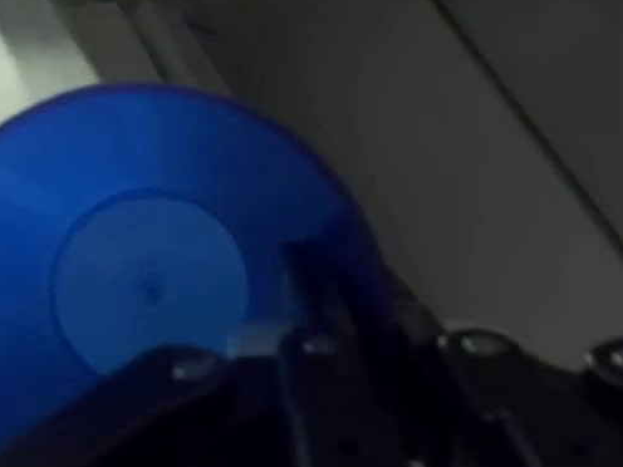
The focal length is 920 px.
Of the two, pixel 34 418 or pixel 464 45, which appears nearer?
pixel 34 418

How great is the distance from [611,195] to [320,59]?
110.8 centimetres

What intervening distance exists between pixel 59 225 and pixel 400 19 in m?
3.329

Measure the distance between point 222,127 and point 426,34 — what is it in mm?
3292

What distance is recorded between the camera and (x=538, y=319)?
3.283 metres

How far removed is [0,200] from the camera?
163 millimetres

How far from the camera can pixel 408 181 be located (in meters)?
3.409

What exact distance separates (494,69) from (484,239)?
1.938ft

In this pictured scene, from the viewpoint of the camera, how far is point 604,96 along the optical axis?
3216mm

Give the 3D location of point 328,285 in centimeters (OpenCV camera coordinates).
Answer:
(0.2, 0.8, 15.1)

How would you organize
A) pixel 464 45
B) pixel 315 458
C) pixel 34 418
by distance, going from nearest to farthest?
1. pixel 315 458
2. pixel 34 418
3. pixel 464 45

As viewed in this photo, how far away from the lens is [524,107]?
329.9cm

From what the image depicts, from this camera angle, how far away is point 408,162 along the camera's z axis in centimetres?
340.5

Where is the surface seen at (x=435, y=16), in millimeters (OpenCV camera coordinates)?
(429, -771, 3346)

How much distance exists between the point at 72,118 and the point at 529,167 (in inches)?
126.09

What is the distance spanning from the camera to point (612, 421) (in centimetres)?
12.3

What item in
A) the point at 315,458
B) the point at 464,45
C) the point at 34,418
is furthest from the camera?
the point at 464,45

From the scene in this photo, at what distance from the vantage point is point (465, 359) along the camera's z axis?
12.8cm

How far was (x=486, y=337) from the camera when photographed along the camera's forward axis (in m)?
0.136

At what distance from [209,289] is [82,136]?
0.037 m

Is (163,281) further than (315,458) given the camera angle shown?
Yes

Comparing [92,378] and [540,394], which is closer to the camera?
[540,394]

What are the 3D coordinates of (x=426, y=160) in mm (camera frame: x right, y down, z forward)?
(398, -265, 3383)
